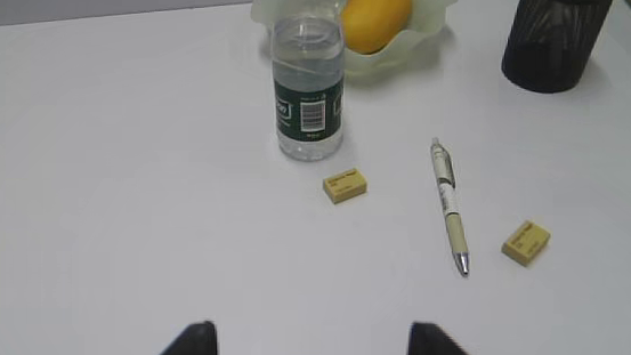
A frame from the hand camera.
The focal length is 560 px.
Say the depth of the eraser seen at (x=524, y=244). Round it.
42 centimeters
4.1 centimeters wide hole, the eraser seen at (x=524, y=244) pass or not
Yes
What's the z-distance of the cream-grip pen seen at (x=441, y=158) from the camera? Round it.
49 centimeters
